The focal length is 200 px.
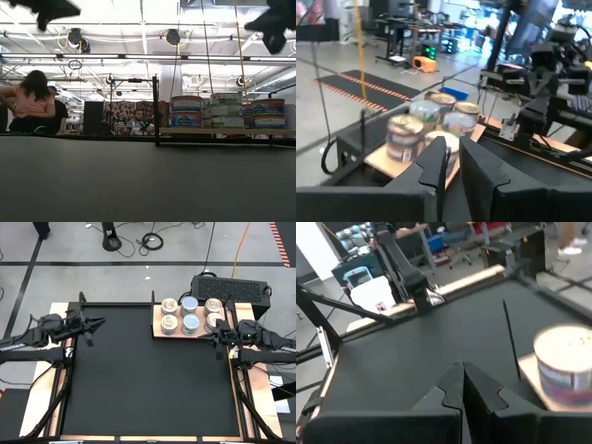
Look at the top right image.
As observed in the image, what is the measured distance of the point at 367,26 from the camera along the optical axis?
16.096 ft

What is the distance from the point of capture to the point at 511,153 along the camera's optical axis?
2.287 ft

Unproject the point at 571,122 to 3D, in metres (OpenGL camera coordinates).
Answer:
(0.603, -0.055, -0.991)

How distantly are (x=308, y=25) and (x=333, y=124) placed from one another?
12.556 feet

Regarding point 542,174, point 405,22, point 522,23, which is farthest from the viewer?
point 405,22

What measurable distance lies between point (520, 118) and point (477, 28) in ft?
15.821

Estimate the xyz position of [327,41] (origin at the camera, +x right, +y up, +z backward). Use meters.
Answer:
(-2.981, 1.778, -4.978)

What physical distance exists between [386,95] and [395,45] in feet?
7.162

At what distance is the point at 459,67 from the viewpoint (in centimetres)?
510.6

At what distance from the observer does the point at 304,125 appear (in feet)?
6.275

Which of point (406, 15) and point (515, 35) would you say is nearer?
point (515, 35)

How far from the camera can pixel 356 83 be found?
3.093 meters

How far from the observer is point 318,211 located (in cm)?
3.3

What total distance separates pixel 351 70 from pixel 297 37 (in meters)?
2.023

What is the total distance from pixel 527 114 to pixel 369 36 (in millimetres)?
5486

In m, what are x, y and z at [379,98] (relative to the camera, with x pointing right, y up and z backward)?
(-0.897, 0.167, -2.746)

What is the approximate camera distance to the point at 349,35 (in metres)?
5.376

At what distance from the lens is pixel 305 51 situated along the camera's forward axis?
4085 mm

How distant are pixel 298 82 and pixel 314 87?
27.6 cm

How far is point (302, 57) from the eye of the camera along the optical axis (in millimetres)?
3684

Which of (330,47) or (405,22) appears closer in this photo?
(405,22)

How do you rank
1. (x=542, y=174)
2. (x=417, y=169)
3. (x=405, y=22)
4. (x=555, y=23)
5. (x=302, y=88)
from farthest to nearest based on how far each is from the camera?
(x=405, y=22) > (x=302, y=88) > (x=542, y=174) > (x=555, y=23) > (x=417, y=169)

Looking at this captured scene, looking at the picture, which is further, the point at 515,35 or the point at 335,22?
the point at 335,22
